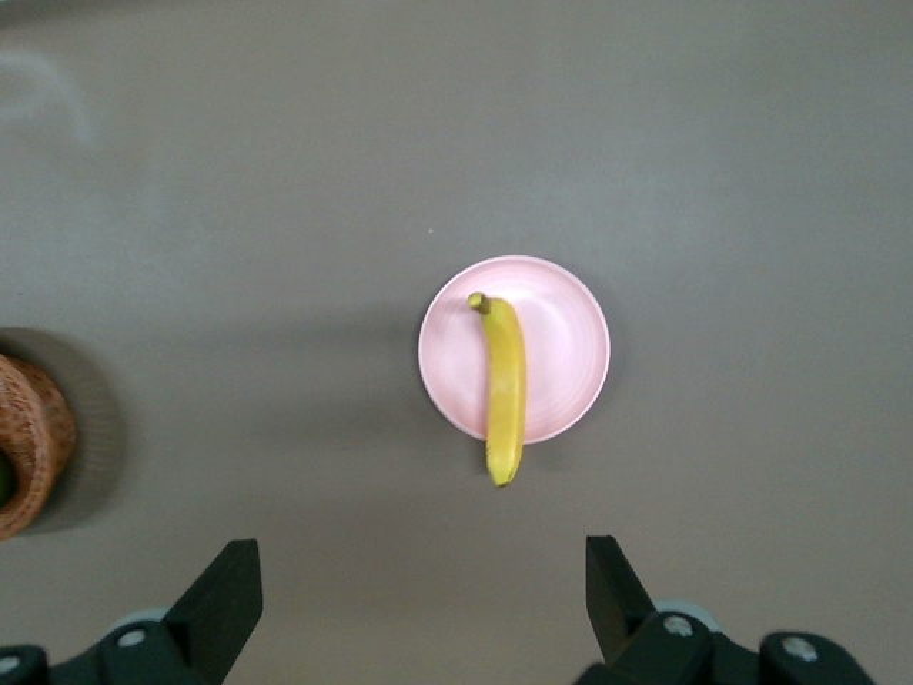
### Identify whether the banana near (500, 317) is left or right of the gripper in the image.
The banana near (500, 317) lies to the gripper's right.

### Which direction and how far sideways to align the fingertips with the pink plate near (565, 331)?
The side offset from the fingertips to the pink plate near (565, 331) works out to 12.5 centimetres right.

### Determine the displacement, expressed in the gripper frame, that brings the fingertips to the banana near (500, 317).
In the gripper's frame, the offset from the fingertips to the banana near (500, 317) is 5.3 centimetres right, 4.3 centimetres up and 37.3 centimetres forward.

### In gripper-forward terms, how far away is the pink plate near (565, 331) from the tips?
Looking down the gripper's axis, the fingertips are behind the pink plate near (565, 331) by 41.8 centimetres.

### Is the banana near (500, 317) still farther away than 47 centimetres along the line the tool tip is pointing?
Nope.

